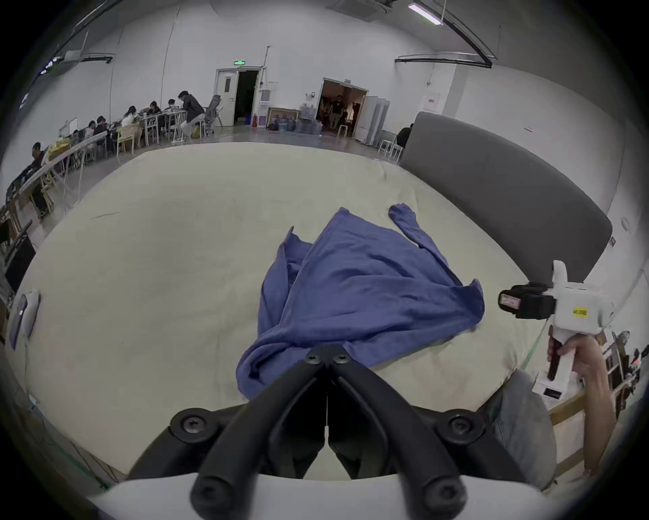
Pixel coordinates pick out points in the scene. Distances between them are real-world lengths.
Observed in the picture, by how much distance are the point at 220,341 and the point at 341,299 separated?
18.6cm

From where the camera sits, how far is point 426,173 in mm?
1124

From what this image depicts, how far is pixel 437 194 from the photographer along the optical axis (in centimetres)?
100.2

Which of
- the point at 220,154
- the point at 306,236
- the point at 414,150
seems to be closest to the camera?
the point at 306,236

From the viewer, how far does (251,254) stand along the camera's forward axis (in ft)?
1.11

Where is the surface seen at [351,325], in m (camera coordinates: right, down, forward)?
(0.031, 0.074, 0.210)

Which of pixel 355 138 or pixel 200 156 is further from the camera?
pixel 355 138

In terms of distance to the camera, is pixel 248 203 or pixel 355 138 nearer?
pixel 248 203

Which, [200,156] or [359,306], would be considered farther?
[200,156]

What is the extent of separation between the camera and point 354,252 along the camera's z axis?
1.267 feet

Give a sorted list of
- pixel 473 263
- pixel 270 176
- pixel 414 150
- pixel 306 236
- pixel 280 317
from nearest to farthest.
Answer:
pixel 280 317, pixel 306 236, pixel 473 263, pixel 270 176, pixel 414 150

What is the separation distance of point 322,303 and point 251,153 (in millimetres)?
909

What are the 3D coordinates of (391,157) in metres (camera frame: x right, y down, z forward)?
(2.027, -3.149, 5.121)

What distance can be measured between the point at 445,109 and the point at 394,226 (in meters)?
8.12

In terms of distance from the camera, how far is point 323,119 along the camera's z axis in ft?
19.96

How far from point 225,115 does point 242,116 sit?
65.2cm

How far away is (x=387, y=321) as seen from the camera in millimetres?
223

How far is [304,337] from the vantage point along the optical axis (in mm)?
192

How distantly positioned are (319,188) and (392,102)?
792.6cm

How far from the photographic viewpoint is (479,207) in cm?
78.8

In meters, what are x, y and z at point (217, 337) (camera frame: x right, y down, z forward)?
(-0.141, 0.101, 0.217)

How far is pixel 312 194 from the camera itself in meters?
0.57

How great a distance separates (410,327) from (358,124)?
757.5cm
